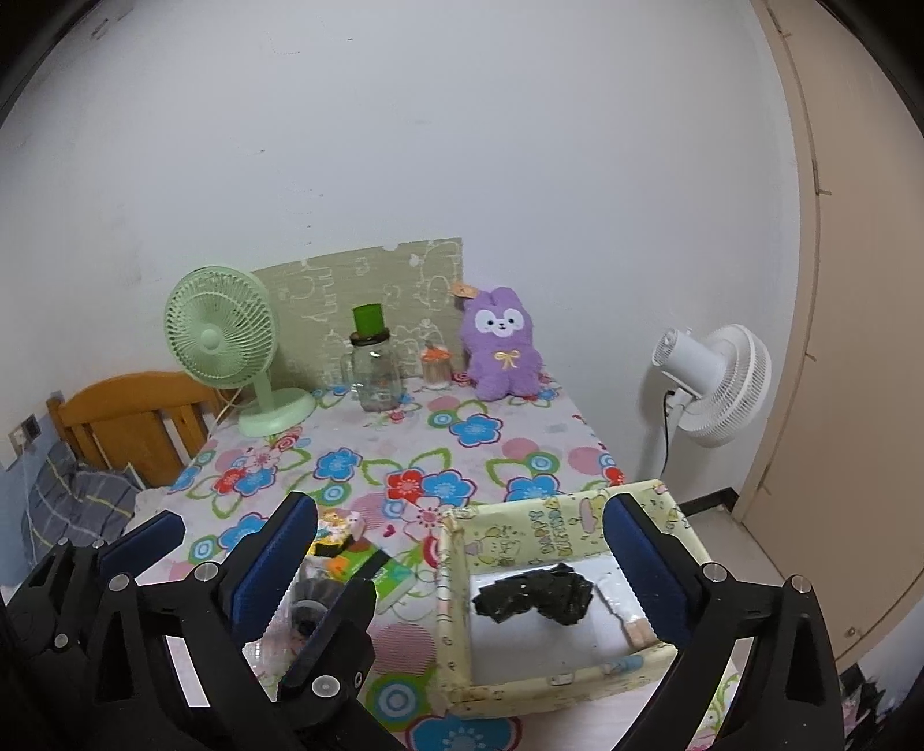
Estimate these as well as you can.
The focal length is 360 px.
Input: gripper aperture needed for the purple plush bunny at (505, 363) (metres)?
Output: 0.120 metres
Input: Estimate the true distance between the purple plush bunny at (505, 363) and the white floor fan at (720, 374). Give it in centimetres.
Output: 47.2 centimetres
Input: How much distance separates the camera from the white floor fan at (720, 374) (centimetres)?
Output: 60.5 centimetres
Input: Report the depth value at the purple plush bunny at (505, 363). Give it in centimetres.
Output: 61.7 centimetres
